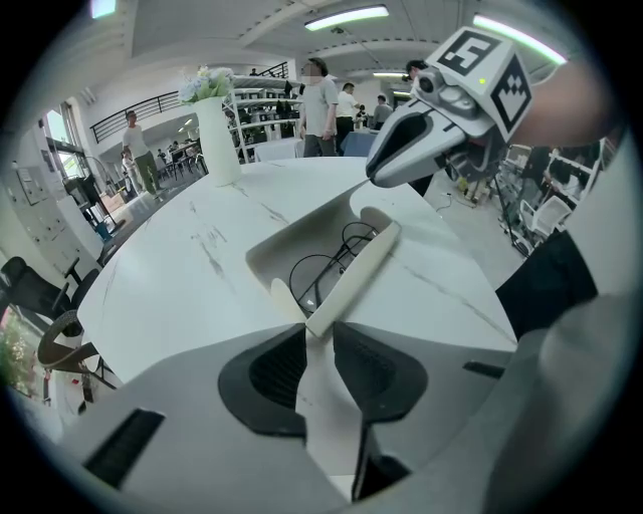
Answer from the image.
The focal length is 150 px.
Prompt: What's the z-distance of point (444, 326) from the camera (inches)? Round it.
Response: approx. 4 inches

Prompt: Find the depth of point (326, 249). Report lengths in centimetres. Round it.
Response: approx. 17 centimetres

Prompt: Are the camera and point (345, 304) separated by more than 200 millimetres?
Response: nope

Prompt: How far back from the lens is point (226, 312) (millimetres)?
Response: approx. 124 millimetres

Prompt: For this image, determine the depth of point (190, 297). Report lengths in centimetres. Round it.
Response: approx. 13 centimetres

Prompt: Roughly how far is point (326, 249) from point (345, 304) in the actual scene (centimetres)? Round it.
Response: approx. 7 centimetres

